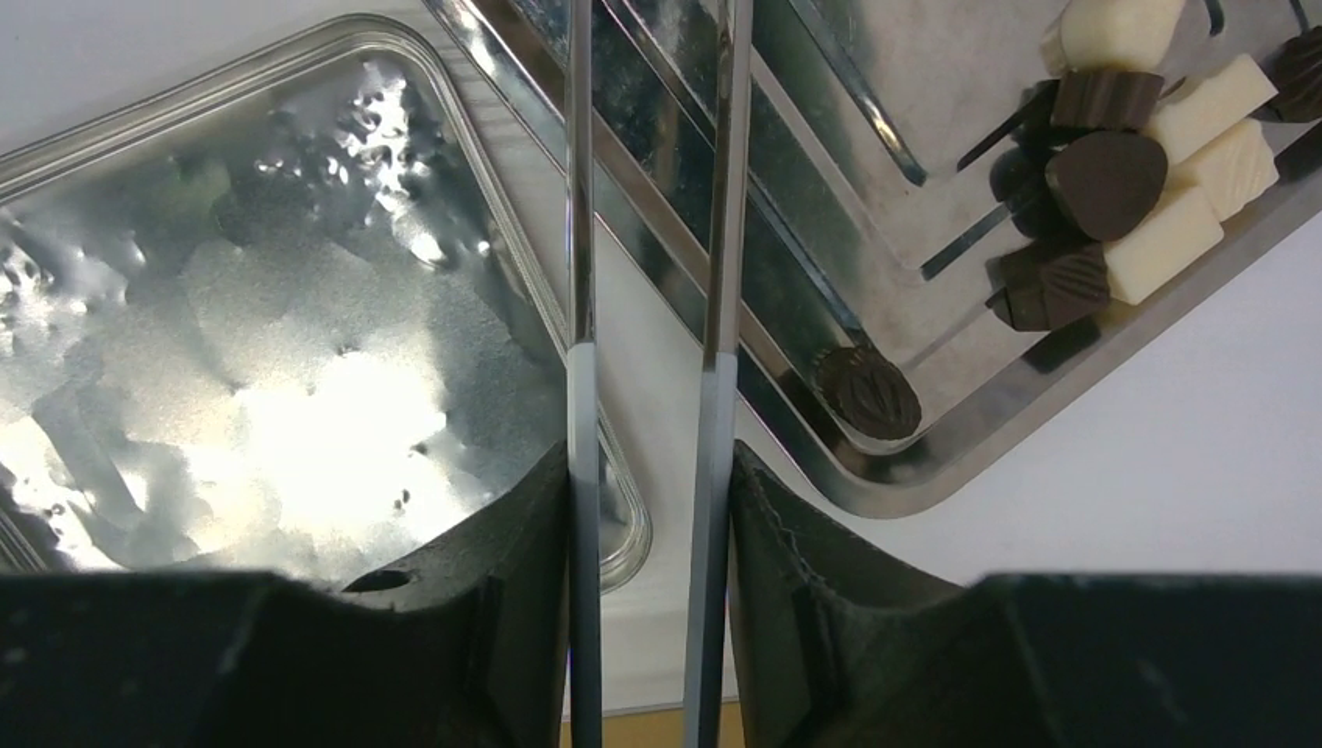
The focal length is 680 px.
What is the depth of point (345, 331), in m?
0.201
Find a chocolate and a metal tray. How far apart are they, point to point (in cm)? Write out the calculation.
Chocolate: at (1109, 172), depth ≈ 20.0 cm
Metal tray: at (282, 320), depth ≈ 19.9 cm
Gap in the image plane ≈ 25.0 cm
Depth gap = 20.0 - 19.9 = 0.1 cm
Total distance = √(gap in the image plane² + depth gap²) = √(25.0² + 0.1²) = 25.0 cm
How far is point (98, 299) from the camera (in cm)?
19.2
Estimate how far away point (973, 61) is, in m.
0.206
